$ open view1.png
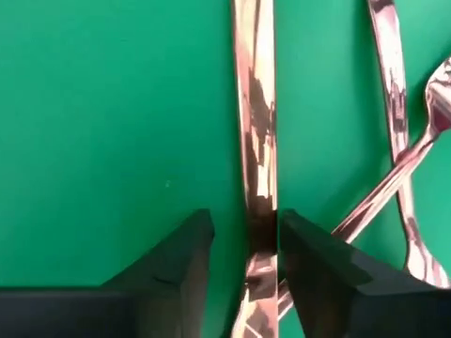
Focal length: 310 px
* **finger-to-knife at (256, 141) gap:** 3.3 cm.
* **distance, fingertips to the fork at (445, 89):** 7.9 cm.
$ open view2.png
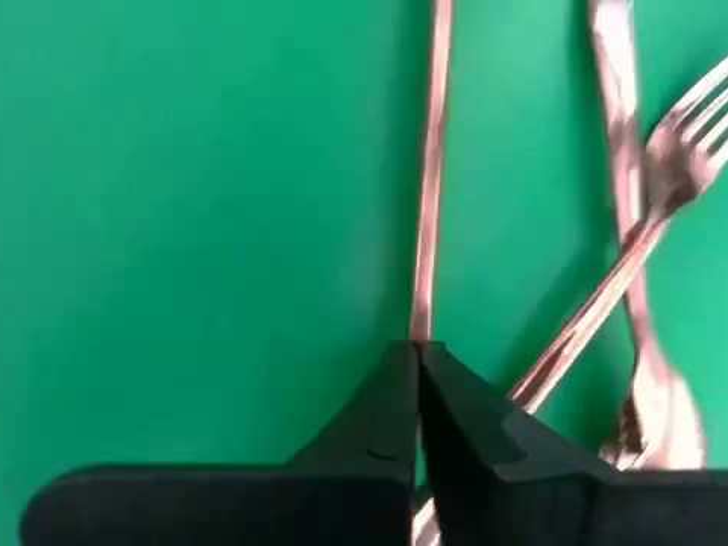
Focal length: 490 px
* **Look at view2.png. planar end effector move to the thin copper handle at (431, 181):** 0.4 cm right; 3.6 cm up.
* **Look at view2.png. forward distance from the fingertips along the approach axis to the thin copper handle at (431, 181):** 1.8 cm.
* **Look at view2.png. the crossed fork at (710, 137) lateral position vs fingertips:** 7.8 cm right.
